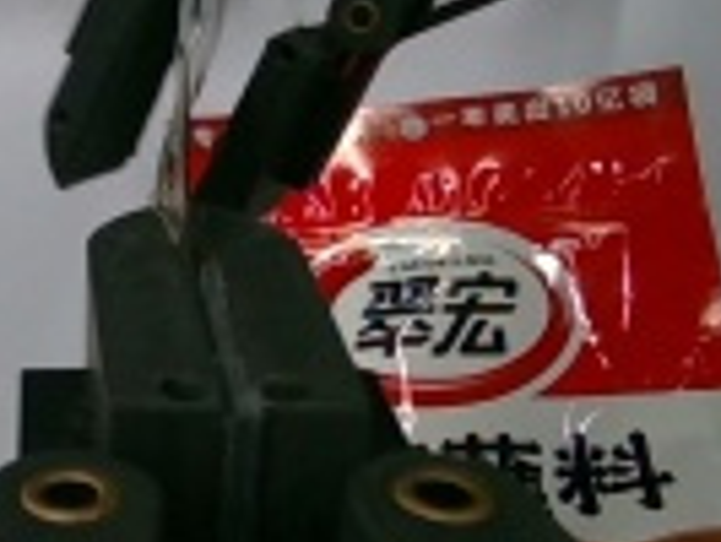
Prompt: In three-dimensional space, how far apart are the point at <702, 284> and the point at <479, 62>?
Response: 10.9cm

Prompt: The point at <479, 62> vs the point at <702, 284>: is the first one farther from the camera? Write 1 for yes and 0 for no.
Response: 1

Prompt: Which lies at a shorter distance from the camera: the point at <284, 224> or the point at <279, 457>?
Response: the point at <279, 457>

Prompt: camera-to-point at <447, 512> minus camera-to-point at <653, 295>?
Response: -27.7cm

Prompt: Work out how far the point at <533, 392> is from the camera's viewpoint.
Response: 33.8cm

